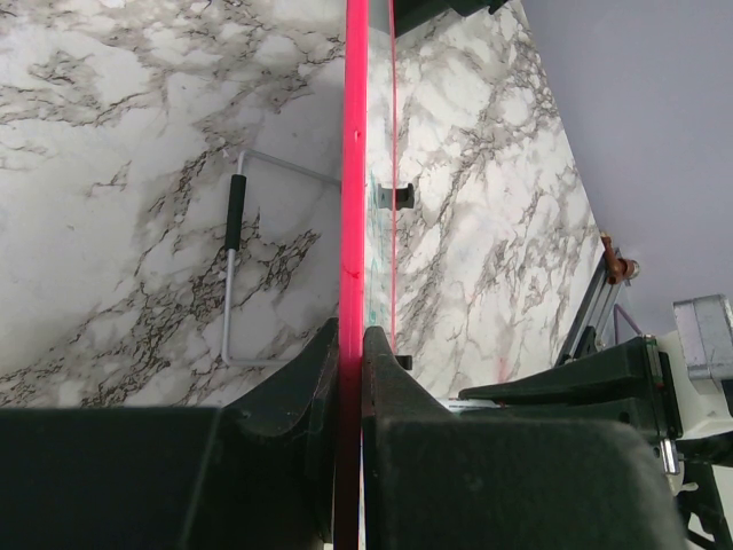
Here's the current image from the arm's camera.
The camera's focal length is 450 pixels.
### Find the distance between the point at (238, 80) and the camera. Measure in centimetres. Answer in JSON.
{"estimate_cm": 32.8}

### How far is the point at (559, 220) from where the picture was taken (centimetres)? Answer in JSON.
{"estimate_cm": 70.6}

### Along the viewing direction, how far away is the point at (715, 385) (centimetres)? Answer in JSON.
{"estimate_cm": 22.3}

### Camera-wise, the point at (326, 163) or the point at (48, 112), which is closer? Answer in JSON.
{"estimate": "point at (48, 112)"}

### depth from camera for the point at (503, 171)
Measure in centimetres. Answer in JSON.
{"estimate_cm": 59.1}

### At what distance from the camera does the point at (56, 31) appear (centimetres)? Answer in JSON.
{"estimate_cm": 25.0}

